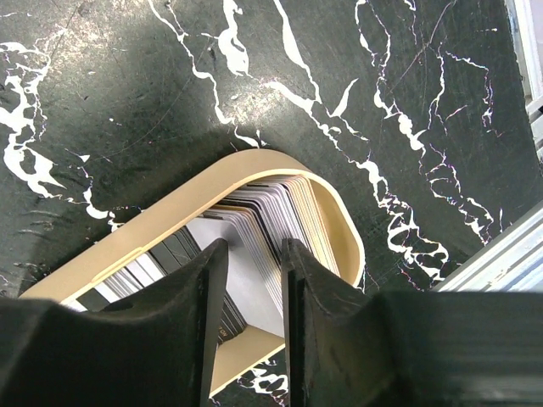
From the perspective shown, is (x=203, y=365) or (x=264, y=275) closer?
(x=203, y=365)

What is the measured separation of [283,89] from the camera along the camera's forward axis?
0.170 meters

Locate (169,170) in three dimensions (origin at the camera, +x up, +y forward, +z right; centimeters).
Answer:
(1.8, 16.9, -5.2)

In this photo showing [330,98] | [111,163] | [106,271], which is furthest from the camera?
[330,98]

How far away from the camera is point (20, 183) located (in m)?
0.151

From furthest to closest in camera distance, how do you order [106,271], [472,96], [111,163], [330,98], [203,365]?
[472,96]
[330,98]
[111,163]
[106,271]
[203,365]

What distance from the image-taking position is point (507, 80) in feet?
0.693

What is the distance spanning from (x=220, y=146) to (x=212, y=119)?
0.047 feet

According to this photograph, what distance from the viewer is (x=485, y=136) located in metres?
0.226

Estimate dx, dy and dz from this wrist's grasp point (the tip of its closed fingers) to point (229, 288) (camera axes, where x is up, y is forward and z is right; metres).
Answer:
(-0.027, 0.029, -0.015)

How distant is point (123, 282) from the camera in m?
0.164

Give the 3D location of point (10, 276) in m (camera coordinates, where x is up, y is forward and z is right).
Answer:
(-0.036, 0.167, -0.133)

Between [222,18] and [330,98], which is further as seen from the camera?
[330,98]

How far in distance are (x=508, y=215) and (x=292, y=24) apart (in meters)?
0.237

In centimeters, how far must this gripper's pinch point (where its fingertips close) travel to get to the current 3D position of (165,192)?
5.9

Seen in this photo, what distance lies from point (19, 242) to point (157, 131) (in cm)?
8.7

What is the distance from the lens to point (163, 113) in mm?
157

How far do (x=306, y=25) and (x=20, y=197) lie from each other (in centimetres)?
15.7

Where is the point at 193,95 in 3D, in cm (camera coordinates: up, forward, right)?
(5.3, 15.8, -3.7)

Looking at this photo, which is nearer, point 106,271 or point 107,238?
point 106,271

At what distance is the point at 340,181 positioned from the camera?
205 millimetres

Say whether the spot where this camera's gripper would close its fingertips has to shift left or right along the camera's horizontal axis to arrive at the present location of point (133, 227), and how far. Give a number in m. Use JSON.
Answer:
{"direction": "left", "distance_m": 0.057}

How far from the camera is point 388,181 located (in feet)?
0.709

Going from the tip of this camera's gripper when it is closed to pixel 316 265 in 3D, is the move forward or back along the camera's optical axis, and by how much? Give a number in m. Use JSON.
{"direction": "back", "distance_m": 0.040}

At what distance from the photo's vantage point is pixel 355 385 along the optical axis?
0.040 meters

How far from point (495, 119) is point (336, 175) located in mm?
120

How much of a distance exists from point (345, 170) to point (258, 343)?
0.115 metres
